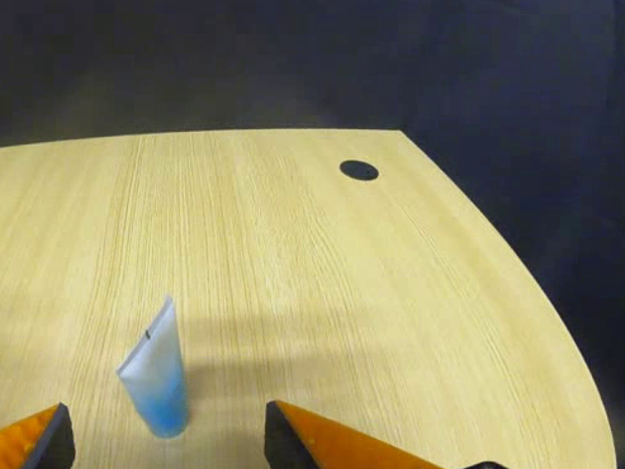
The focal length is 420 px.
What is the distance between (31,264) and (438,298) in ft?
1.29

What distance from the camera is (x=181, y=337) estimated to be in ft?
0.96

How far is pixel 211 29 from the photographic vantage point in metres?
0.47

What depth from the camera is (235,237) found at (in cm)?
39.8

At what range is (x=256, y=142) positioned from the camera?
57.2 cm

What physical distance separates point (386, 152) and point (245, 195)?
24.8cm

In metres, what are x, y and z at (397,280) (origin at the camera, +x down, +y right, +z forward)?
(0.047, 0.083, 0.380)

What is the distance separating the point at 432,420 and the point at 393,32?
0.54 m

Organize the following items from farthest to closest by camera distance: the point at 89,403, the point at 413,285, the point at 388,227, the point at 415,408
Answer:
the point at 388,227 > the point at 413,285 > the point at 415,408 > the point at 89,403

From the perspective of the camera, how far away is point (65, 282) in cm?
31.5

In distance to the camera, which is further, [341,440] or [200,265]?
[200,265]

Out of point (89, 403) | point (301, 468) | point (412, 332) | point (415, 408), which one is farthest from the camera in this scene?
point (412, 332)

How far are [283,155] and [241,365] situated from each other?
1.158 feet

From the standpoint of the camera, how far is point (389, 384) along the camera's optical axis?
0.29 meters

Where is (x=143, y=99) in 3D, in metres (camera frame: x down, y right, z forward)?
(-0.224, -0.228, 0.519)

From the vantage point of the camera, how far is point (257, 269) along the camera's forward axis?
367mm

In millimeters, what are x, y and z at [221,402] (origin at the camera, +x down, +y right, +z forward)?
(131, -54, 255)

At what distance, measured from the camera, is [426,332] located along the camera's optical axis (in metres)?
0.33

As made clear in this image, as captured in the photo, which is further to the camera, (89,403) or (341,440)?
(89,403)

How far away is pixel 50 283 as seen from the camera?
310 millimetres

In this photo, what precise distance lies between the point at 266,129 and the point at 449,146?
0.33 metres

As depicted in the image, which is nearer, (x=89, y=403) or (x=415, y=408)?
(x=89, y=403)

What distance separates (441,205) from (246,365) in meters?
0.33
